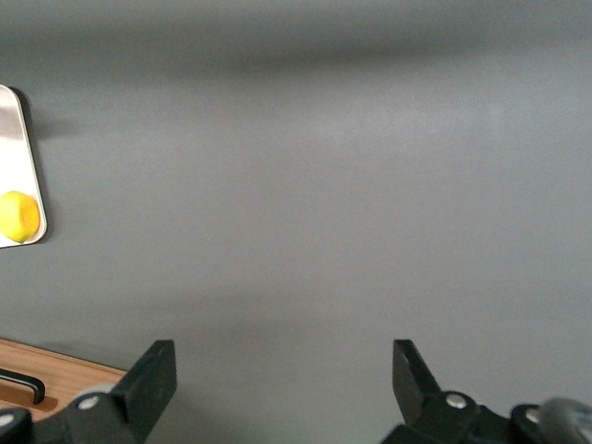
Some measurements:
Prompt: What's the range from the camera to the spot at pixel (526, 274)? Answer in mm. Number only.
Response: 617

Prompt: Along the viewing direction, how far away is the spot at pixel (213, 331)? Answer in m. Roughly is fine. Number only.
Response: 0.65

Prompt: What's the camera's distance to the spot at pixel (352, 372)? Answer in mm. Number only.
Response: 657

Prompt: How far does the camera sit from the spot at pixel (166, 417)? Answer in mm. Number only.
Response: 708

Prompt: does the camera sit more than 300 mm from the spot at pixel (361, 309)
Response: Yes.

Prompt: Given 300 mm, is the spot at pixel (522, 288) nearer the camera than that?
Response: No.

